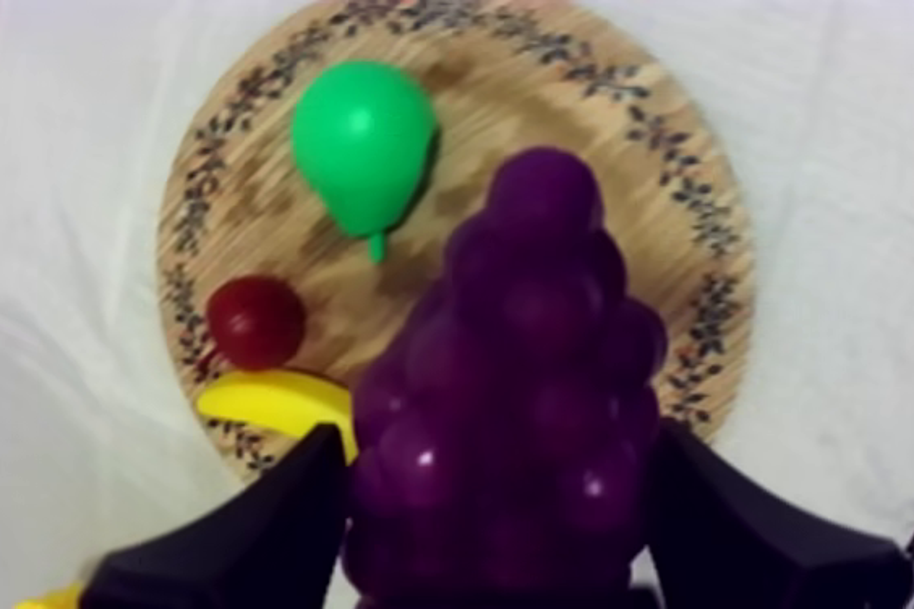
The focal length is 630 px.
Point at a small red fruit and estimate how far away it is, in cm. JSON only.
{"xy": [256, 319], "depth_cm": 29.7}
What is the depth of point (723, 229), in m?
0.277
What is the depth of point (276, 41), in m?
0.301
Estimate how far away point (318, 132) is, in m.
0.250
